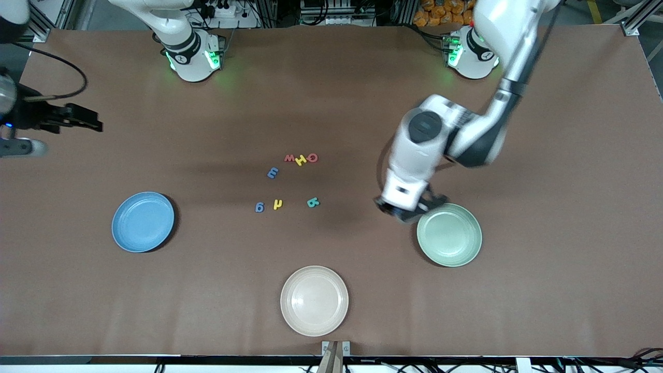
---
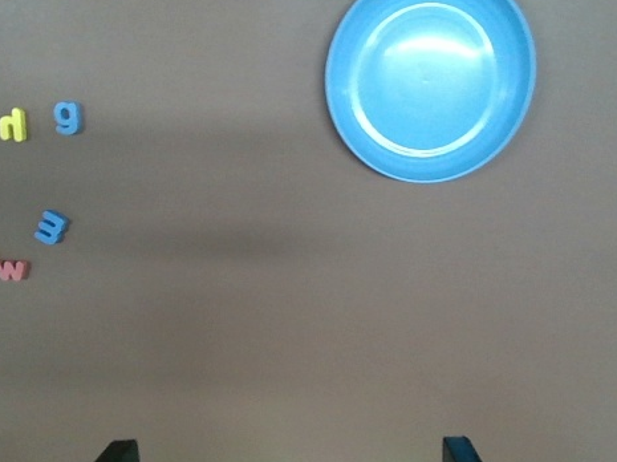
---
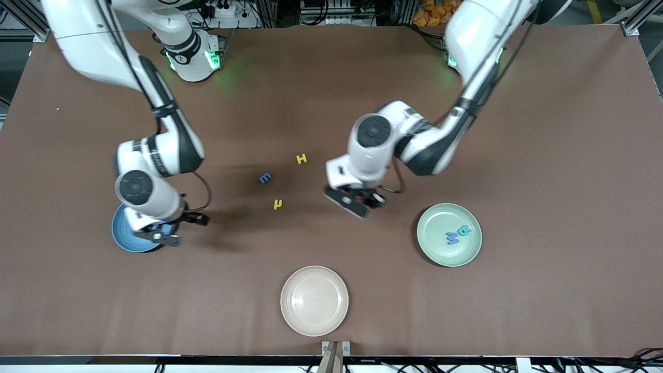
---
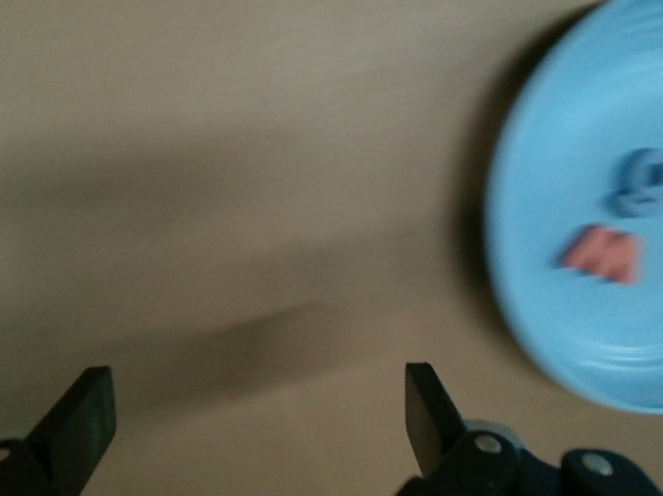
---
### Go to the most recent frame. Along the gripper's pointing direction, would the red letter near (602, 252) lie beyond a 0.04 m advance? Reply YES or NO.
YES

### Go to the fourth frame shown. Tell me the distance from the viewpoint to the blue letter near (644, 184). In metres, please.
about 0.228 m

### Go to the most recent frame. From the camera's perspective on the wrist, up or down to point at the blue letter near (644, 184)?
up

